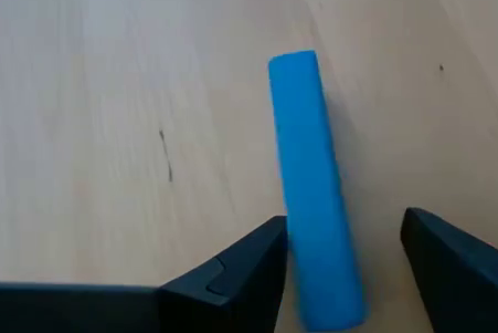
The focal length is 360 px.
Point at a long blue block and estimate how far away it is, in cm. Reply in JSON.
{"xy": [330, 302], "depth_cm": 8.4}
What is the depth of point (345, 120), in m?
0.122
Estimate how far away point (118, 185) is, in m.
0.125
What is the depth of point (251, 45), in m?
0.136
